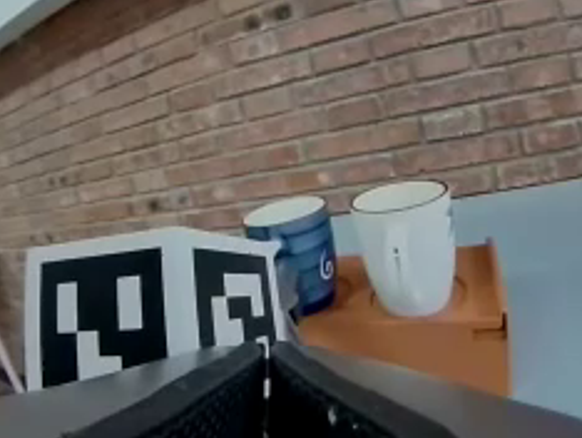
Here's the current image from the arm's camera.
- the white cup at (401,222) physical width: 6.8 cm
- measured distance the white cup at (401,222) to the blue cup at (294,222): 8.7 cm
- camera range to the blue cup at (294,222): 30.3 cm
